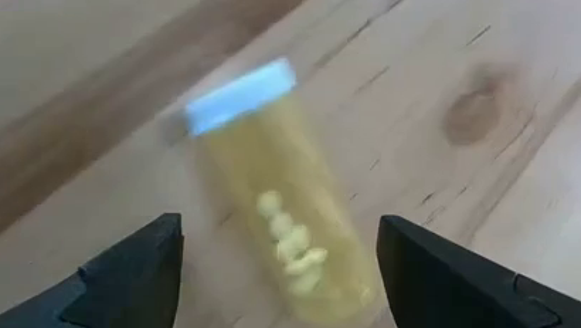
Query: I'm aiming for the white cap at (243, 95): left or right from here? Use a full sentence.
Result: To grasp the white cap at (243, 95), the jaws have to slide left.
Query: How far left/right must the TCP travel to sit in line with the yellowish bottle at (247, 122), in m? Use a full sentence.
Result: The side offset from the fingertips to the yellowish bottle at (247, 122) works out to 0.010 m to the left.
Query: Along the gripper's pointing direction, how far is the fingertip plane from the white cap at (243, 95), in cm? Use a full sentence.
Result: In the gripper's forward direction, the gap from the tips to the white cap at (243, 95) measures 2.4 cm.
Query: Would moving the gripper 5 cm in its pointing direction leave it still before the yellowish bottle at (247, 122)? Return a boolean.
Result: False
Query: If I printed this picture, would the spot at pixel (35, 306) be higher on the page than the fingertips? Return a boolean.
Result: False.
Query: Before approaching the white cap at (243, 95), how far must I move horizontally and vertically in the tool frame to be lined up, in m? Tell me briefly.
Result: It's 0.012 m to the left and 0.029 m up.
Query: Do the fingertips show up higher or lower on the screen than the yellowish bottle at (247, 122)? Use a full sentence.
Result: The fingertips are lower in the photo.
